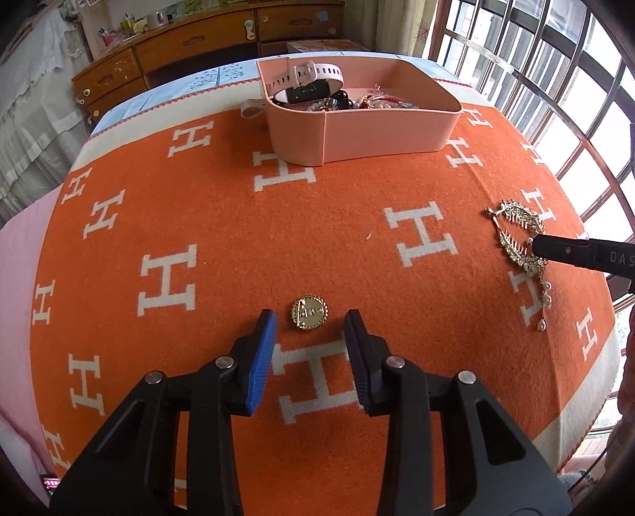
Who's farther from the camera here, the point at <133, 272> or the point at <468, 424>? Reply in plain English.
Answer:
Of the point at <133, 272> and the point at <468, 424>, the one farther from the camera is the point at <133, 272>.
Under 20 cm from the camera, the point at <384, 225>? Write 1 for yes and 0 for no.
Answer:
1
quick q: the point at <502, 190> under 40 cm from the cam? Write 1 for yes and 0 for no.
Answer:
1
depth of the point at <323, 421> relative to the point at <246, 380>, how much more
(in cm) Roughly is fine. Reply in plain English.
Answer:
How much farther the point at <323, 421> is than the point at <246, 380> from the camera: 3 cm.
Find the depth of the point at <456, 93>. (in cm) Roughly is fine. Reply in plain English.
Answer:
The depth of the point at <456, 93> is 27 cm.
